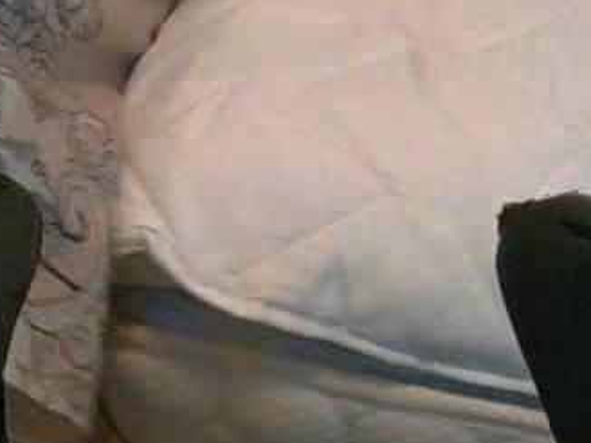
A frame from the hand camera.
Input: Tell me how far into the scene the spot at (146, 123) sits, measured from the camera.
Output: The camera is 0.43 m from the spot at (146, 123).
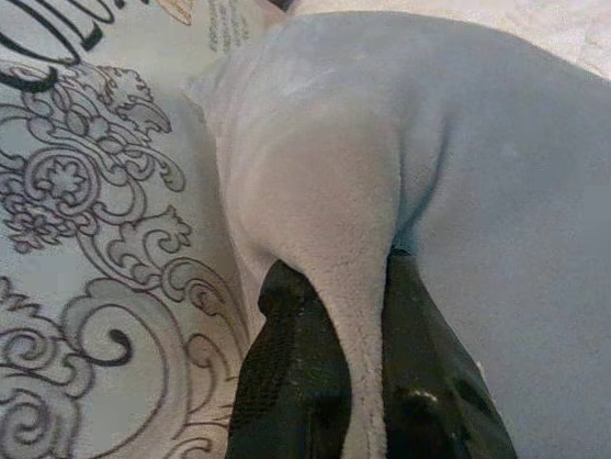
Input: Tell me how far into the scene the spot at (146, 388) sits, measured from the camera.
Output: The camera is 0.13 m from the spot at (146, 388).
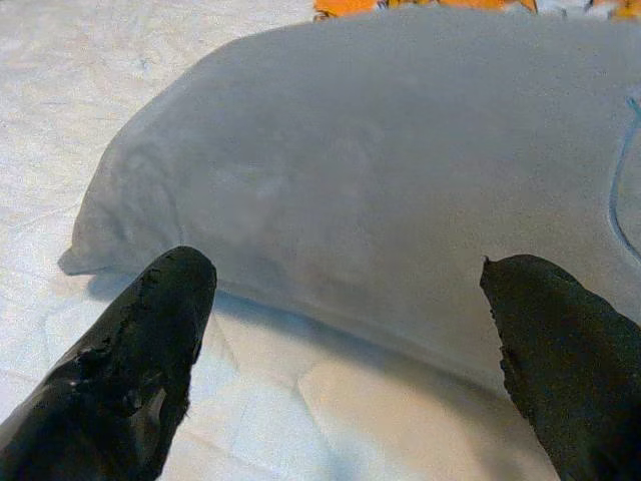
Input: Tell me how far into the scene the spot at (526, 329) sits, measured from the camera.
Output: The camera is 0.08 m from the spot at (526, 329).
